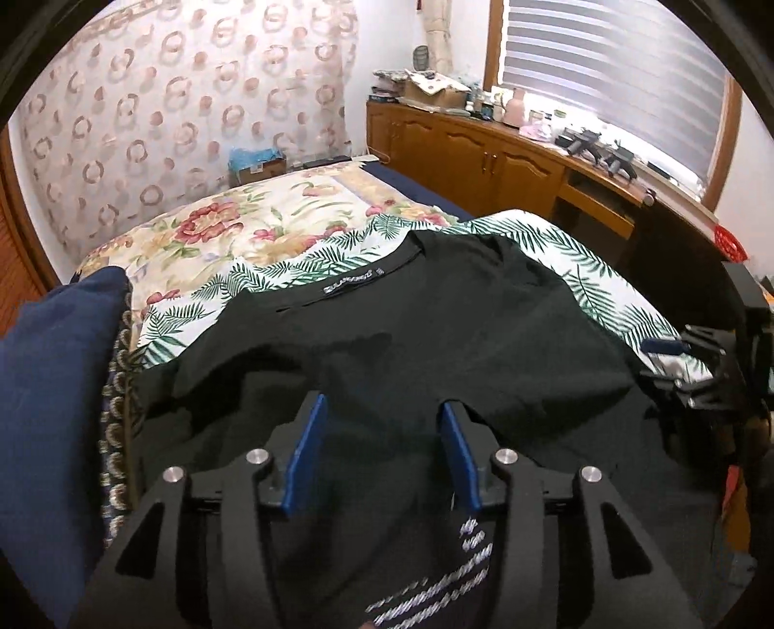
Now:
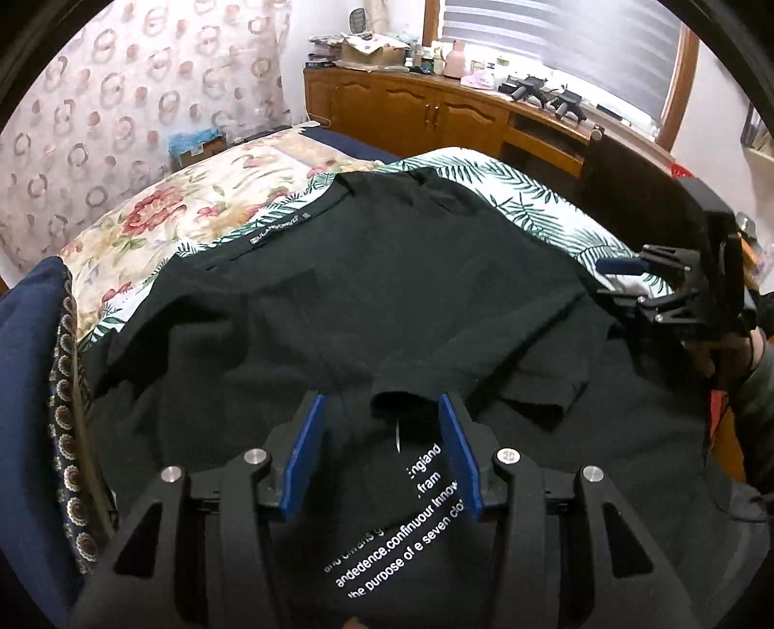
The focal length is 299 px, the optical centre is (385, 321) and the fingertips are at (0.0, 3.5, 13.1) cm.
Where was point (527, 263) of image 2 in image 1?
[578, 339]
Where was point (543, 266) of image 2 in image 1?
[592, 343]
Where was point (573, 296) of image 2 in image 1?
[616, 375]
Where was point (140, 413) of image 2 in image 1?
[201, 447]
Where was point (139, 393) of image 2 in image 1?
[201, 428]
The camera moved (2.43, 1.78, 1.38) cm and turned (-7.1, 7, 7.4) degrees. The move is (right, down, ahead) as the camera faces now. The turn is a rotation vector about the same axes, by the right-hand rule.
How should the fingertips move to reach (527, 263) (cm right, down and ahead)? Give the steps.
In image 1: (578, 339)
Lens distortion: too large to triangulate
Depth by eye ≈ 22.7 cm
Right of the camera ≈ 11.9 cm
Down from the camera ≈ -4.9 cm
Offset = (right, down, depth) - fingertips = (11.9, -4.9, 22.7) - (0.0, 3.5, 13.1) = (11.9, -8.4, 9.6) cm
If I closed now, would that point be between the fingertips? no
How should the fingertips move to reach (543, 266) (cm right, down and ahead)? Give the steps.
In image 1: (592, 343)
Lens distortion: too large to triangulate
Depth by eye ≈ 22.3 cm
Right of the camera ≈ 13.3 cm
Down from the camera ≈ -4.6 cm
Offset = (right, down, depth) - fingertips = (13.3, -4.6, 22.3) - (0.0, 3.5, 13.1) = (13.3, -8.1, 9.2) cm
If I closed now, would that point be between the fingertips? no
